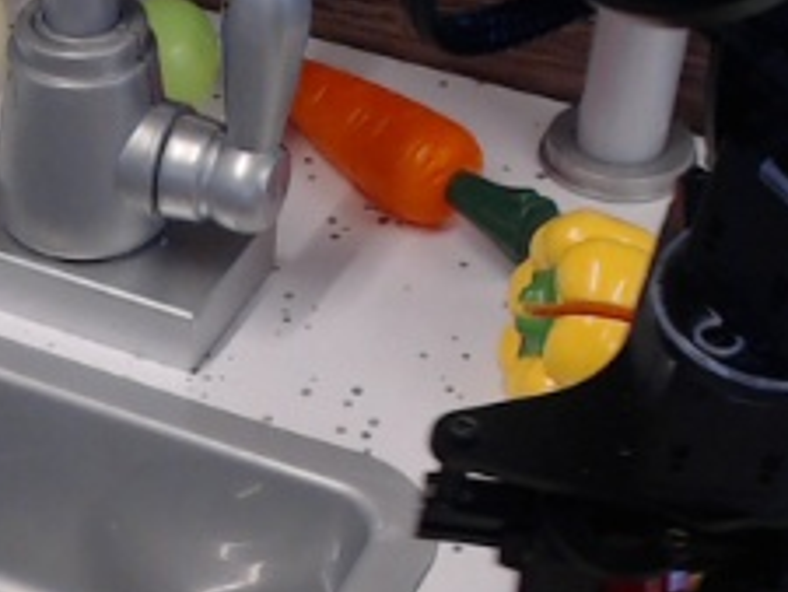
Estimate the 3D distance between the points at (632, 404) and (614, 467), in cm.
1.5
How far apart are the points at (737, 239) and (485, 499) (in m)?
0.084
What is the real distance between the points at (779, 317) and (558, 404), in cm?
6.4
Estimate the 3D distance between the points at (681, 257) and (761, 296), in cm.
2.2
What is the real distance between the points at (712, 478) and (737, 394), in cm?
3.3
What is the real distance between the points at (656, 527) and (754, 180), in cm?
9.2
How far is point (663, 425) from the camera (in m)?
0.380
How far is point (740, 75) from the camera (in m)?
0.343
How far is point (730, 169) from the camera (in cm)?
34.5
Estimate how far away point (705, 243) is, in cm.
35.8
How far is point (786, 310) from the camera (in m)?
0.348
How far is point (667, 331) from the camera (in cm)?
36.3
